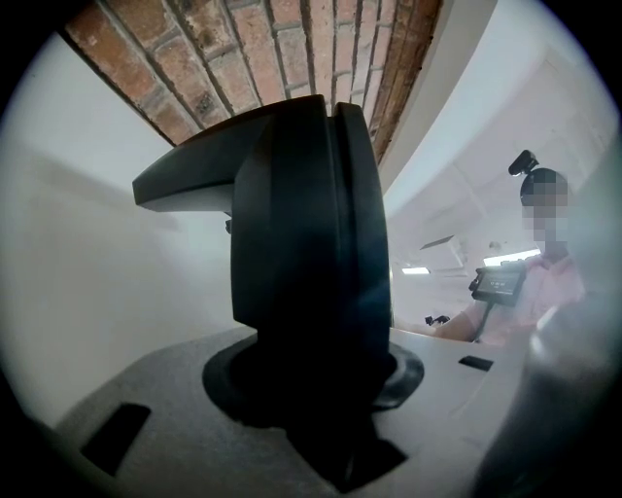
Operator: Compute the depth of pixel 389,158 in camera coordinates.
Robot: Roughly 23.6 inches
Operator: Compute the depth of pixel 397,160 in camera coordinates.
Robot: Roughly 22.2 inches
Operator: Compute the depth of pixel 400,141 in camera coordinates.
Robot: Roughly 18.8 inches
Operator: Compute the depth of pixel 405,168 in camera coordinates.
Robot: Roughly 22.7 inches
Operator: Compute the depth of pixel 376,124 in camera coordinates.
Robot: Roughly 16.5 inches
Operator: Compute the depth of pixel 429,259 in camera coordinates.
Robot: Roughly 104.3 inches
